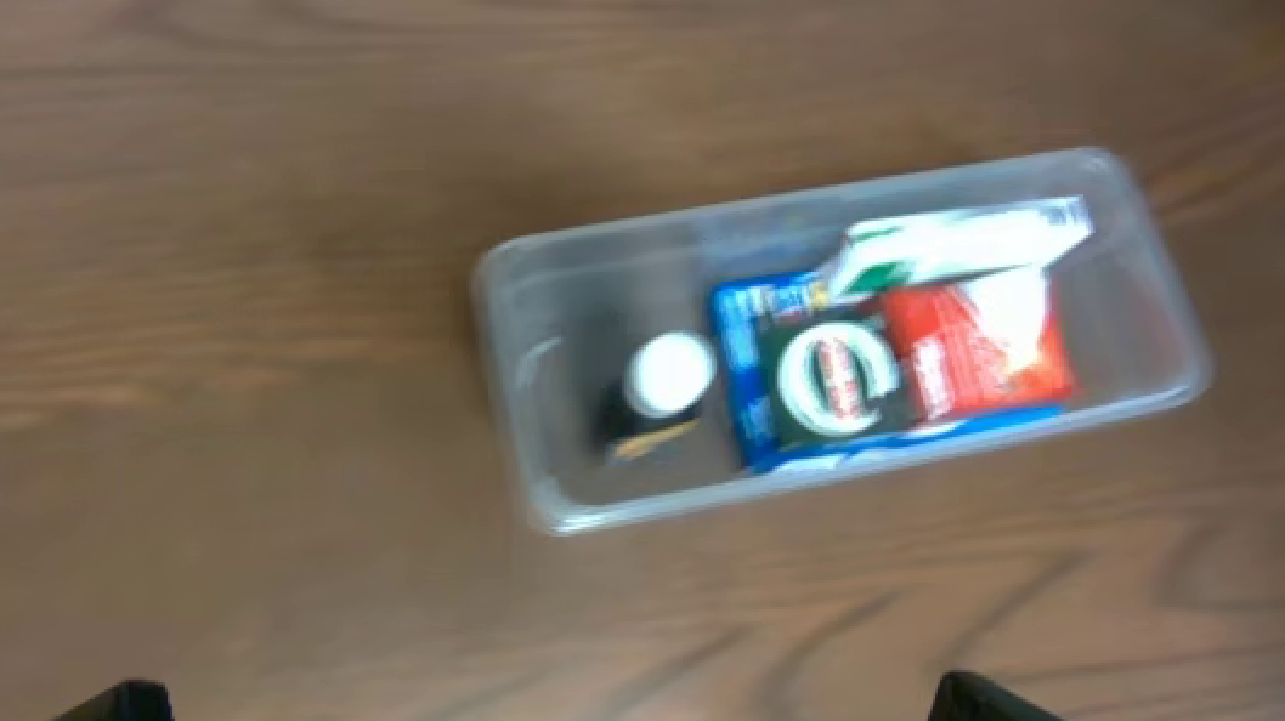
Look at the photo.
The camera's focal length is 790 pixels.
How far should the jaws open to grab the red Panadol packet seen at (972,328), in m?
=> Something like 0.083 m.
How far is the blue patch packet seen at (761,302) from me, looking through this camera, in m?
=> Roughly 0.425 m.
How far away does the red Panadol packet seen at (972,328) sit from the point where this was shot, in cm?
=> Close to 38.9 cm.
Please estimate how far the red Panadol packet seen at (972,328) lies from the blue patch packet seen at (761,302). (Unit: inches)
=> About 4.1 in.
